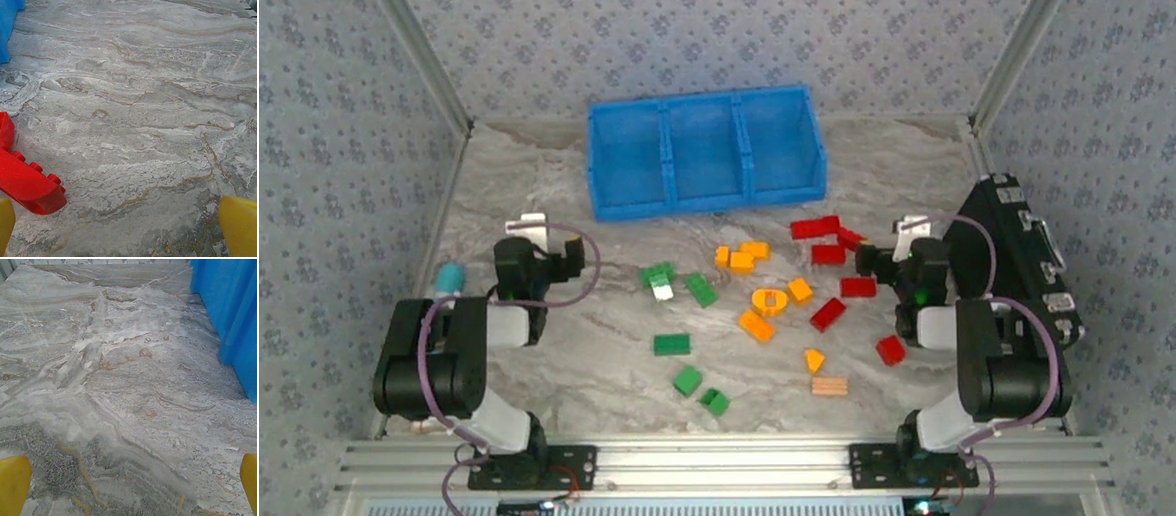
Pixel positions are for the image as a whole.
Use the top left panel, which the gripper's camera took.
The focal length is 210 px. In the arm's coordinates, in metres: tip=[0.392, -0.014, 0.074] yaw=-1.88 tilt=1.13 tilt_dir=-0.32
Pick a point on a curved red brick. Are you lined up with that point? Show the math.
Curved red brick: pixel (20, 182)
Going straight down, the gripper lands at: (116, 237)
Error right in the image ≈ -0.058 m
Error up in the image ≈ 0.023 m
Image right, in the arm's axes = (cos(yaw), sin(yaw)) = (cos(-1.88), sin(-1.88)) = (-0.304, -0.953)
Image up, in the arm's axes = (-sin(yaw), cos(yaw)) = (0.953, -0.304)
Move = error right × image right + error up × image up = -0.058 × (-0.304, -0.953) + 0.023 × (0.953, -0.304) = (0.040, 0.048) m
Goal = tip + move = (0.392, -0.014) + (0.040, 0.048) = (0.432, 0.034) m
Distance to move = √(0.040² + 0.048²) = 0.062 m
Lined up (within 0.02 m)? 0.062 ≥ 0.02, so no
